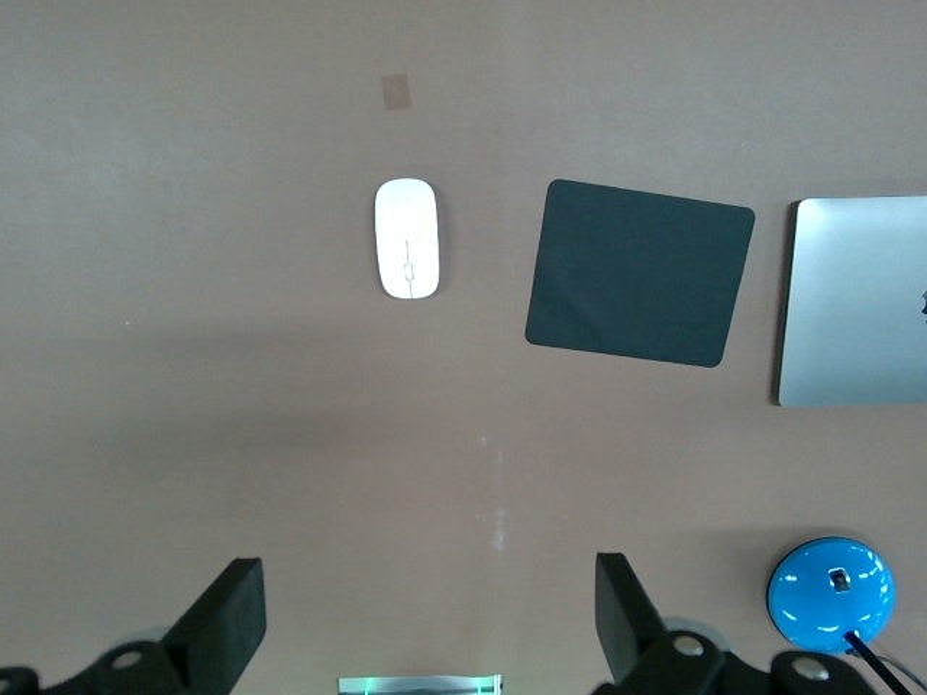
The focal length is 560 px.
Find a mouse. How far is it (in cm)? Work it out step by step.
Location: (407, 206)
Endpoints: (403, 178), (409, 297)
Span in pixels = √((409 − 403)² + (297 − 178)²) = 119 px
Physical span ≈ 11.2 cm
Depth = focal length × physical span / span in pixels = 560 × 11.2 / 119 = 52.7 cm
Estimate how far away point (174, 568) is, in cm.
62.1
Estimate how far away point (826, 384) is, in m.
0.58
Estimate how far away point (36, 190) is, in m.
0.53
